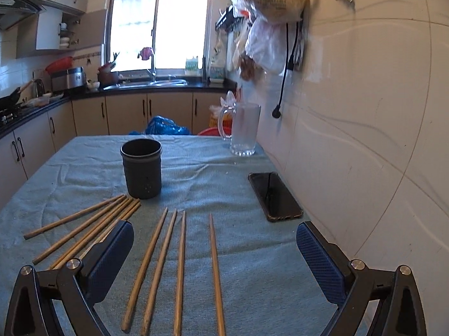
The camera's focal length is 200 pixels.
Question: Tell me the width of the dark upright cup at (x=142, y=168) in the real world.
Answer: ~72 mm

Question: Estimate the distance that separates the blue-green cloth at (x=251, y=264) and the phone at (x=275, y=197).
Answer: ~176 mm

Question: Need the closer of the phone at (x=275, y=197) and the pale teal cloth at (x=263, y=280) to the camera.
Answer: the pale teal cloth

